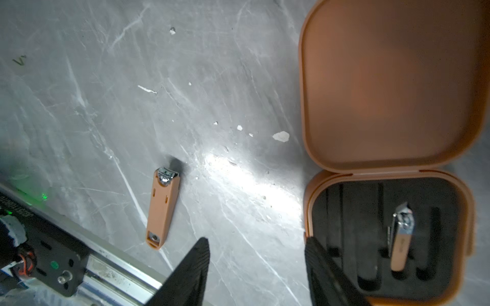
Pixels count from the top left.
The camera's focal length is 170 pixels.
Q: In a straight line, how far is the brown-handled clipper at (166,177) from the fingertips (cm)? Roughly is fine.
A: About 10 cm straight-line.
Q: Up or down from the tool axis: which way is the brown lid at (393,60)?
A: The gripper should go up.
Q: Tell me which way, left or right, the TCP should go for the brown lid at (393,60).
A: Hmm, right.
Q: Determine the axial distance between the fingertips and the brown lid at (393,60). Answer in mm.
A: About 60 mm along the axis.
